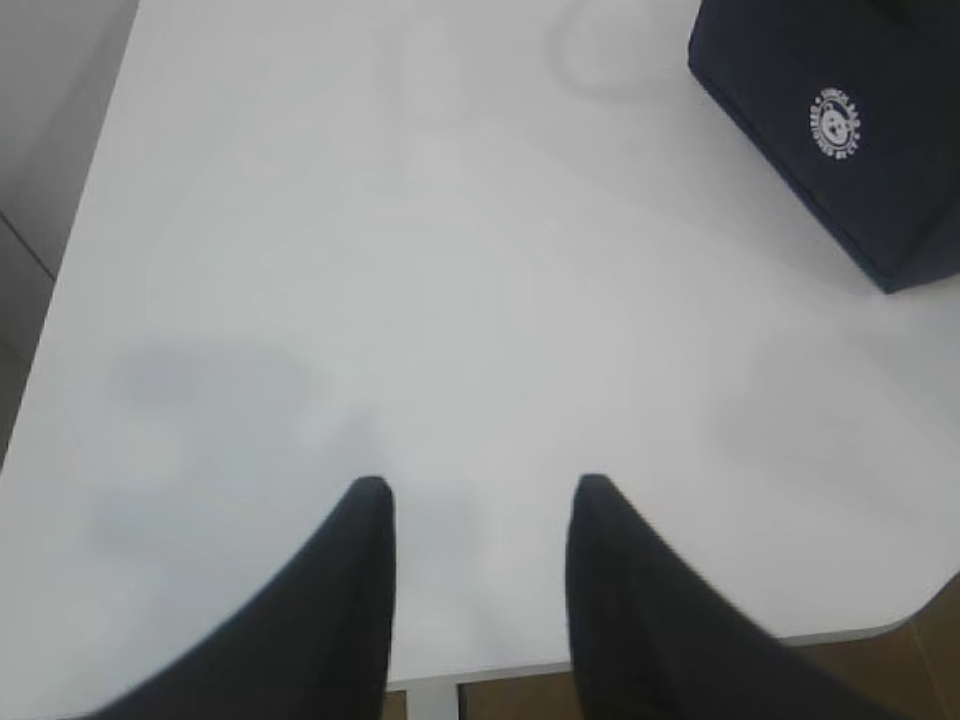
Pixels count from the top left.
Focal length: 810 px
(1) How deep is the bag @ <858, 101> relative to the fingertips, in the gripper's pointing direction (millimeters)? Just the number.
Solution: 290
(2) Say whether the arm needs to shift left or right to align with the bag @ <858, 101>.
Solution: right
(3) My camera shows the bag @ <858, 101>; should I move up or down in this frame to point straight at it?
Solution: up
